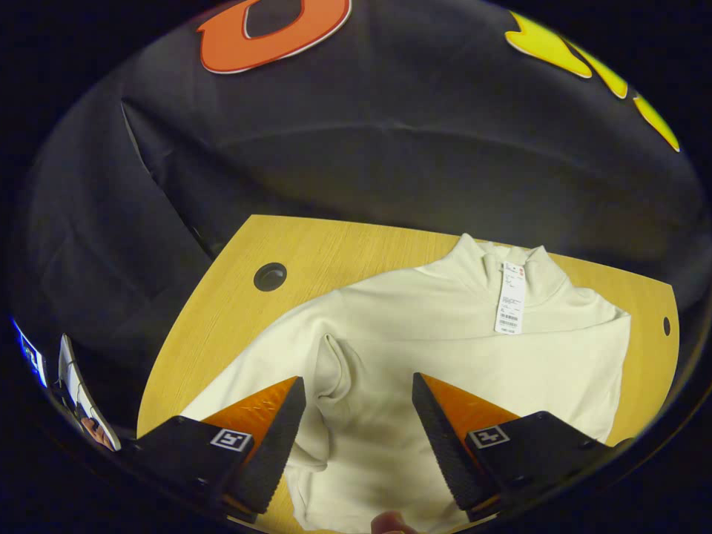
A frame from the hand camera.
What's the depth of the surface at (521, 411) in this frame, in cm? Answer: 16.2cm
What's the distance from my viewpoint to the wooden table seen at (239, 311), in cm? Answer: 33.4cm
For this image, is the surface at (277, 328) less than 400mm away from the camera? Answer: Yes
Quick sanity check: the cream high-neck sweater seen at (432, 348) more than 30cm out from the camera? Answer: No
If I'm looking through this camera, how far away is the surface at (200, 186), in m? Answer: 0.462m
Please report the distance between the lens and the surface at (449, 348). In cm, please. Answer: 24.5cm
